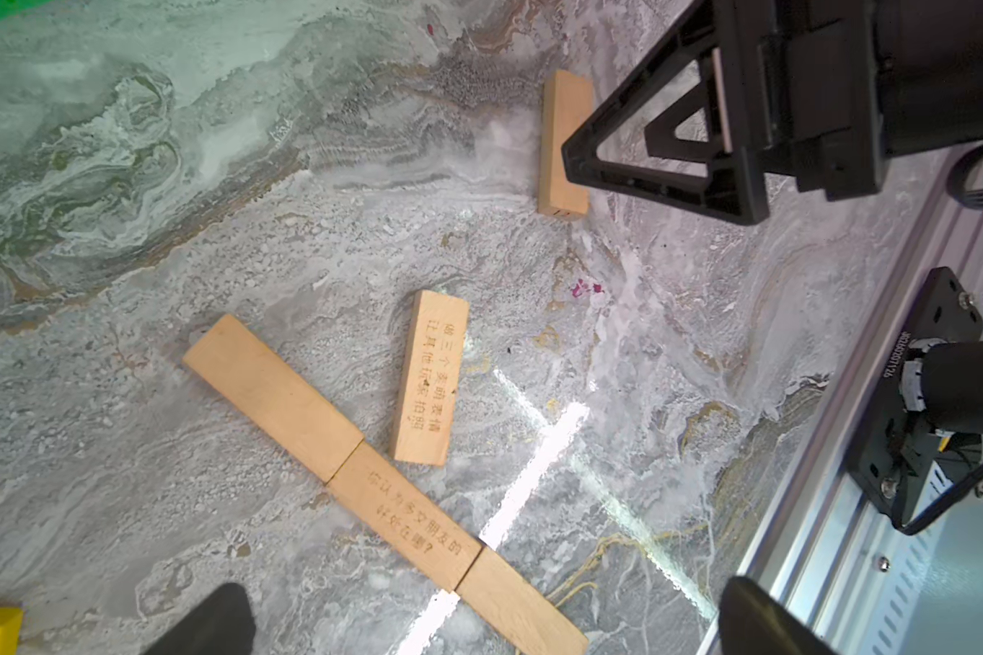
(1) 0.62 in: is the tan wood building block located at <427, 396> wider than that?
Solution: yep
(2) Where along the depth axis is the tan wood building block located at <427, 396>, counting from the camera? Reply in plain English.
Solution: The depth is 8.9 in.
